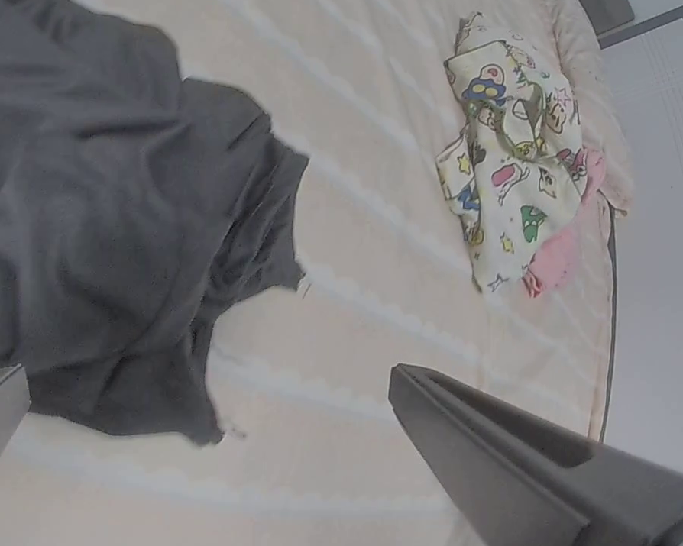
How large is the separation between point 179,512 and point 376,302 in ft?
0.664

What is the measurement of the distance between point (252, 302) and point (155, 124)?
0.400ft

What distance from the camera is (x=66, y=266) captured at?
13.0cm

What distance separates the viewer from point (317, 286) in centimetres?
28.1

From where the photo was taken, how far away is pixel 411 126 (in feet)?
1.234

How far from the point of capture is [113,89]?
15.4 cm

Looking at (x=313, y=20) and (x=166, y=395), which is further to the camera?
(x=313, y=20)

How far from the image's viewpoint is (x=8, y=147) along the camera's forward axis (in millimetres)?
122

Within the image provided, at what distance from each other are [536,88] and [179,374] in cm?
47.0

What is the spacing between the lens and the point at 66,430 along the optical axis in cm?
15.8

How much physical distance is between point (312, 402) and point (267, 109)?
203mm

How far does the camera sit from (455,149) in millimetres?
408

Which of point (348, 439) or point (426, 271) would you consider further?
point (426, 271)

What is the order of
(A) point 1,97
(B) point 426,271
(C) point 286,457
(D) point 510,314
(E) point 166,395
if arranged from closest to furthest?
(A) point 1,97, (E) point 166,395, (C) point 286,457, (B) point 426,271, (D) point 510,314

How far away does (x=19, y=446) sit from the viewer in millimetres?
141

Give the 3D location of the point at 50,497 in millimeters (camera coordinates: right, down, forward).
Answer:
(-129, 120, 151)

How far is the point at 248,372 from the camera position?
0.785ft

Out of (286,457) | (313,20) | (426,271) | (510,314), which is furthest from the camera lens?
(510,314)

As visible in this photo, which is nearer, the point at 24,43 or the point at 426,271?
the point at 24,43

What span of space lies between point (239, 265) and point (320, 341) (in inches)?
3.76

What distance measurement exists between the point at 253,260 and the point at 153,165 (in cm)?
7.7

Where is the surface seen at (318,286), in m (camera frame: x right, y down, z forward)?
(-0.015, 0.010, 0.283)

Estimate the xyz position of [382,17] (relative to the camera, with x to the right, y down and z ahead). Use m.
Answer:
(0.057, -0.257, 0.366)
